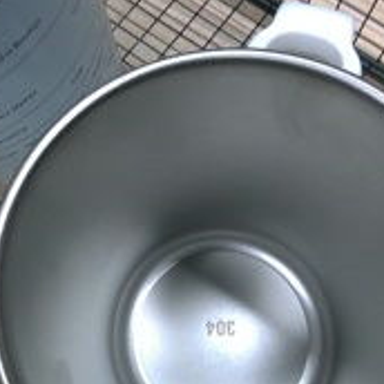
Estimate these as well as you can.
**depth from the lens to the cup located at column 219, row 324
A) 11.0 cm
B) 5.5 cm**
A

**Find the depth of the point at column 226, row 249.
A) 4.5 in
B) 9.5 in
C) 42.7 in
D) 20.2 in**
A

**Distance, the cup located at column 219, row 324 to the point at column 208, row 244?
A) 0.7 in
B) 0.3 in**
A

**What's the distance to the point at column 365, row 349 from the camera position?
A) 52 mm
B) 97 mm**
B

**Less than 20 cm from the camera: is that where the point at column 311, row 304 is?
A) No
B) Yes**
B

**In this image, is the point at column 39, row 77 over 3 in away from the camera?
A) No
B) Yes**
B

